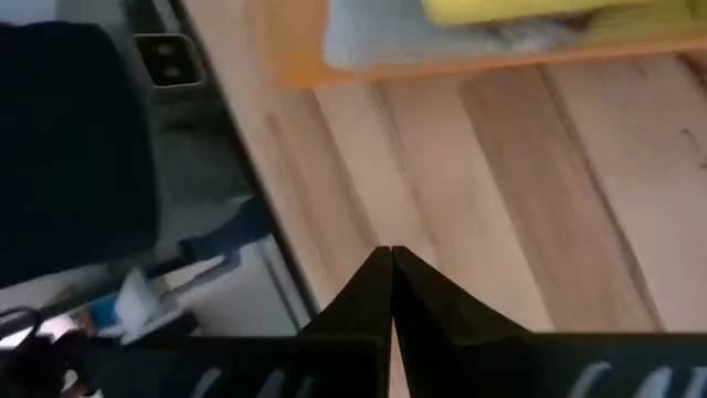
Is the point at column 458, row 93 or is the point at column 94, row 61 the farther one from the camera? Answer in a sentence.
I think the point at column 94, row 61.
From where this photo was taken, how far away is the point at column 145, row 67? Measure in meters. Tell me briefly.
0.260 m.
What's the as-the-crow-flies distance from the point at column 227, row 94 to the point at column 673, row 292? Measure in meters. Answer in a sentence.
The distance is about 0.304 m.
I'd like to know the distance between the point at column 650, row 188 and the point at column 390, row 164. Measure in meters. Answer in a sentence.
It's about 0.123 m.
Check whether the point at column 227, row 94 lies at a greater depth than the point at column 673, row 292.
yes
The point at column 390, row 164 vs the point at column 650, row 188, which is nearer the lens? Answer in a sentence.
That would be the point at column 650, row 188.
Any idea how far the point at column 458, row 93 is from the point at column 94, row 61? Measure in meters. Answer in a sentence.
I get 0.277 m.
